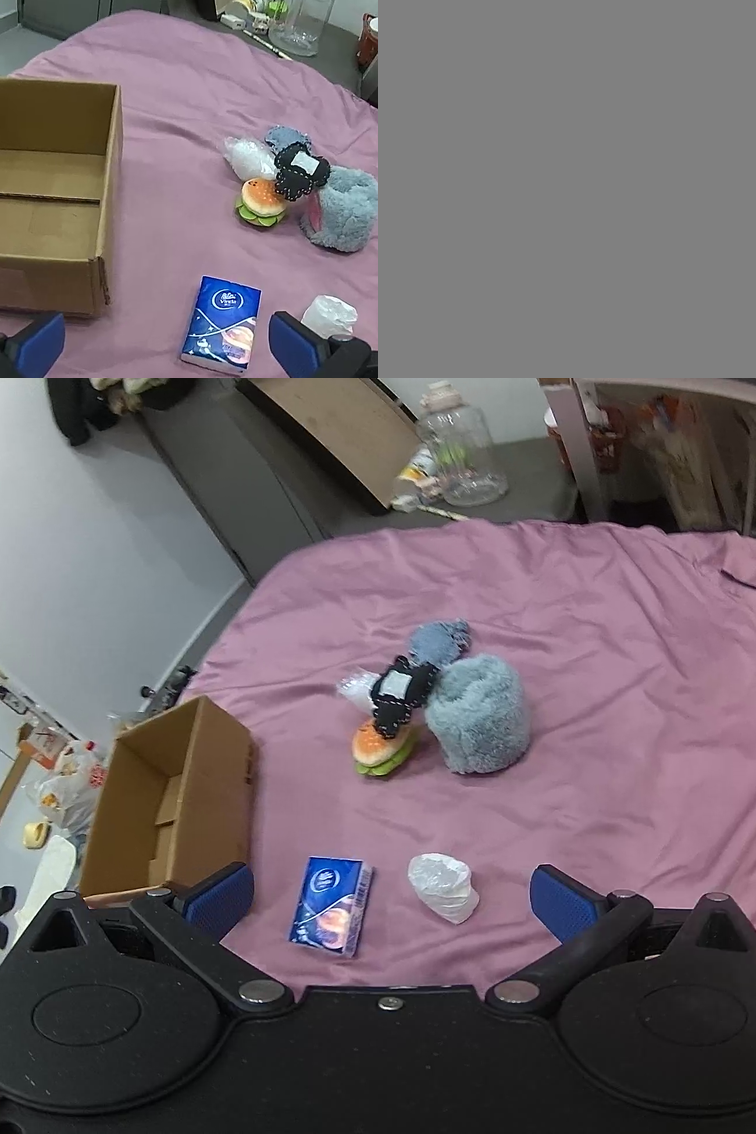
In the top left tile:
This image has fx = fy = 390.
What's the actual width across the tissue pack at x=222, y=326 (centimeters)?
5.1 cm.
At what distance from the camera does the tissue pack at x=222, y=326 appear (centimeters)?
28.5 cm.
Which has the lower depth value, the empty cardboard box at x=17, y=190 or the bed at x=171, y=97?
The empty cardboard box.
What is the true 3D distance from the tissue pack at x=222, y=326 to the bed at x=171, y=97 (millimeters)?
328 mm.
